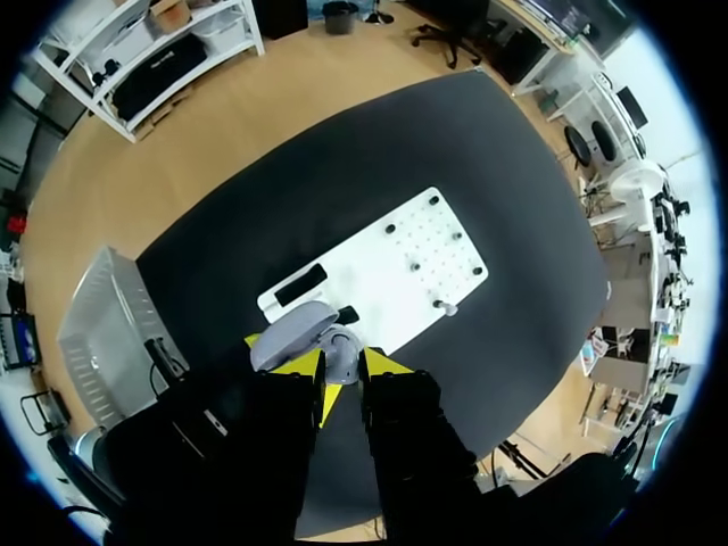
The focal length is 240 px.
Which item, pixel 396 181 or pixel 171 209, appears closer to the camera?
pixel 396 181

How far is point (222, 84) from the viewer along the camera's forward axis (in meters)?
1.11

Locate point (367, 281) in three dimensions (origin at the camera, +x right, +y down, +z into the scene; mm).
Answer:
(23, 21, 311)

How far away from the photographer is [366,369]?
0.306ft

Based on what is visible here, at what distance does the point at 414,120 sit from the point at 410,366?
392 mm

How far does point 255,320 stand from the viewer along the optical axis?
0.30 meters

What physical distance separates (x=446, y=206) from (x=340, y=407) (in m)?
0.33

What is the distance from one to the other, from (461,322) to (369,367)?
0.28 metres

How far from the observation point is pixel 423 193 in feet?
1.07

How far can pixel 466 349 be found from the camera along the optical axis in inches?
12.57

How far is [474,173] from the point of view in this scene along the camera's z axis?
345mm

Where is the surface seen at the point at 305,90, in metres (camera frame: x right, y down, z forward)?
(-0.265, -1.034, 1.134)

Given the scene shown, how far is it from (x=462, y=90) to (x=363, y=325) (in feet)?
1.63

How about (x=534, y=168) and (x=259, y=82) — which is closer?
(x=534, y=168)

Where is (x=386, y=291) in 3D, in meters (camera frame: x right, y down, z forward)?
(0.047, 0.035, 0.311)

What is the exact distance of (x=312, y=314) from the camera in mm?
105

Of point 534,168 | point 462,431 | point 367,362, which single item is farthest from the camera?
point 534,168

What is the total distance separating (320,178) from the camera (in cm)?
32.6

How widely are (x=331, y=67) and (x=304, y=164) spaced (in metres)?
1.40

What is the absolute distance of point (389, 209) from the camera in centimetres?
32.8

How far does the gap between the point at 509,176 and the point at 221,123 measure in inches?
56.83

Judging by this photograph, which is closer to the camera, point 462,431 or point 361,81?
point 462,431

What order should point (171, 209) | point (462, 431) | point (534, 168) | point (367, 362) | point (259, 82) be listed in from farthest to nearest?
point (259, 82) > point (171, 209) > point (534, 168) > point (462, 431) > point (367, 362)
